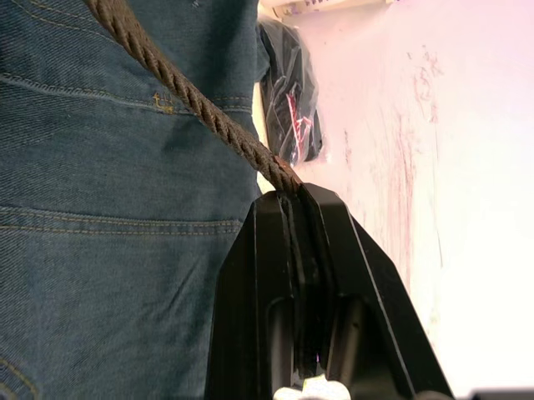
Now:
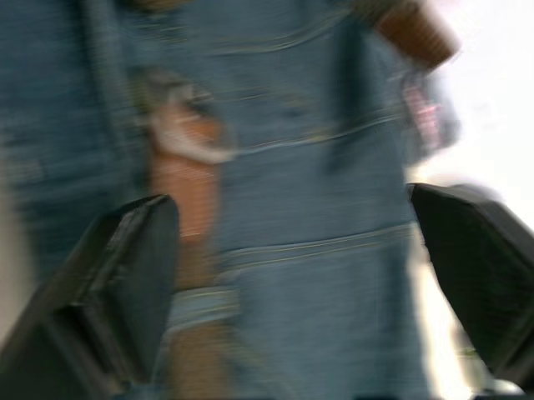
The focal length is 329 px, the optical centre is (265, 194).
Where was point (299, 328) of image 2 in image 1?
[70, 314]
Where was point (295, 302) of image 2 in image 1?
[73, 283]
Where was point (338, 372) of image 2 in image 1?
[114, 367]
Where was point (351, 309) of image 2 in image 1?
[152, 299]
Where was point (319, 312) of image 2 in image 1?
[107, 297]
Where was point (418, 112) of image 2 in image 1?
[293, 120]
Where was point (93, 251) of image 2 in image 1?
on the gripper
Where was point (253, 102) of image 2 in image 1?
[74, 34]
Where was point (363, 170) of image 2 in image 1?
[207, 156]
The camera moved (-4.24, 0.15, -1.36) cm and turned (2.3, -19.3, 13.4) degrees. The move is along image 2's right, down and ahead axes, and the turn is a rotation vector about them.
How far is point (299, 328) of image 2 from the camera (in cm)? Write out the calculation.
In image 1: (70, 314)
Lens distortion: small
With the camera's turn undone = (70, 314) rotated by (-2.3, 19.3, -13.4) degrees = (226, 341)
Parallax in x = 226 - 299 = -73 px
Pixels from centre = 226 - 265 = -39 px
Depth = (focal length × move right - pixels from centre × move ahead) / parallax = (329 × (-4.24) - (-39) × (-1.36)) / (-73) = (-1394.96 - 53.04) / (-73) = -1448 / (-73) = 19.8 cm
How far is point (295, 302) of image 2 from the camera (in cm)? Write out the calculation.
In image 1: (73, 283)
Lens distortion: small
With the camera's turn undone = (73, 283) rotated by (-2.3, 19.3, -13.4) degrees = (222, 312)
Parallax in x = 222 - 295 = -73 px
Pixels from centre = 222 - 265 = -43 px
Depth = (focal length × move right - pixels from centre × move ahead) / parallax = (329 × (-4.24) - (-43) × (-1.36)) / (-73) = (-1394.96 - 58.48) / (-73) = -1453.44 / (-73) = 19.9 cm
